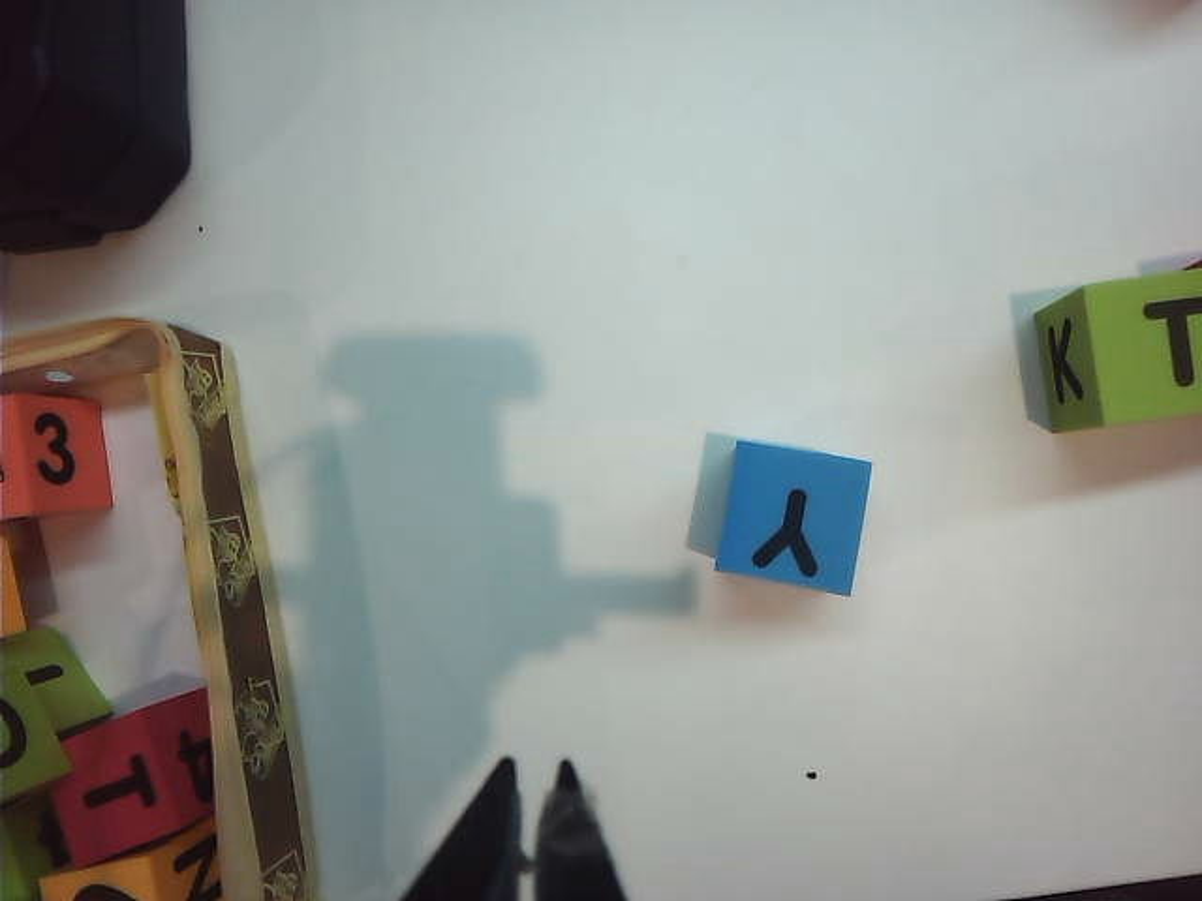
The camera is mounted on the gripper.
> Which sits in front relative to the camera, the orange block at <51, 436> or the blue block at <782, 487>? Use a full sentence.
Of the blue block at <782, 487> and the orange block at <51, 436>, the one nearer the lens is the blue block.
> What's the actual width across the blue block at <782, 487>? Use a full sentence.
To fit around the blue block at <782, 487>, the fingers should spread 1.9 inches.
